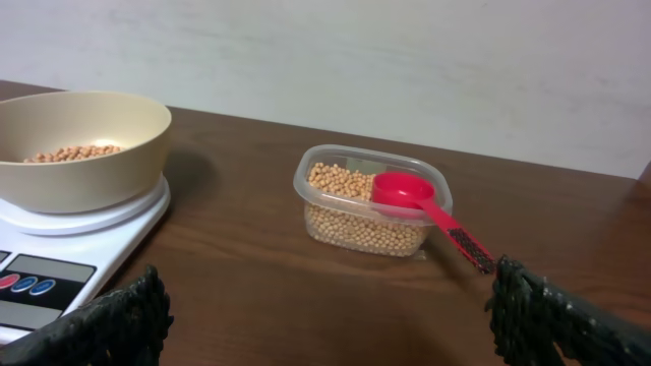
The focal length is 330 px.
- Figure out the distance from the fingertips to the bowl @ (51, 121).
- 15.7 inches.
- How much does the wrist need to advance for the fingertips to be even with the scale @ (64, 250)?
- 6.1 inches.
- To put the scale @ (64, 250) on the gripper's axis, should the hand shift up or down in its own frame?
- Down.
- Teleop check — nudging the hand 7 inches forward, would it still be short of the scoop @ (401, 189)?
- Yep.
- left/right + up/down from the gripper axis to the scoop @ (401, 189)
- Right 3.3 inches and down 3.3 inches.
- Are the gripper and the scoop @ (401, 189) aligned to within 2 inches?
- Nope.
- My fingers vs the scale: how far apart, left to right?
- Left 8.7 inches.
